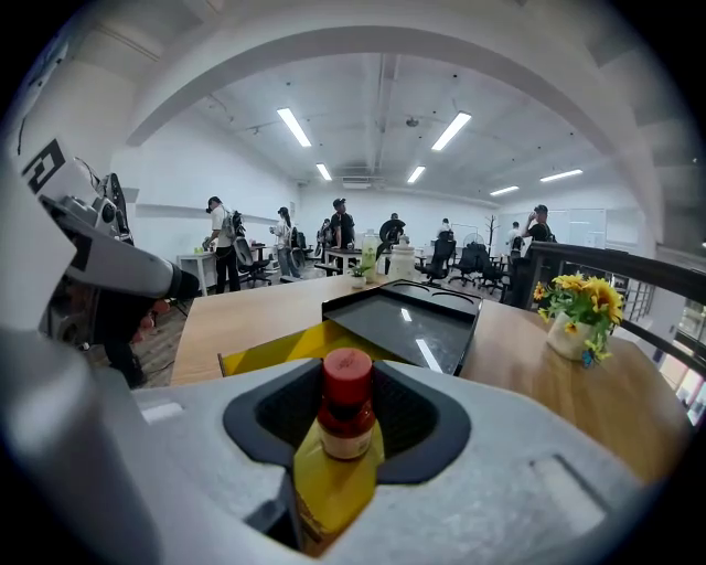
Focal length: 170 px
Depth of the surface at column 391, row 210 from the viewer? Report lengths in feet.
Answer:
roughly 16.6 feet
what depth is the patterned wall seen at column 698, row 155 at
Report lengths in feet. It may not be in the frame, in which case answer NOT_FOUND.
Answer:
NOT_FOUND
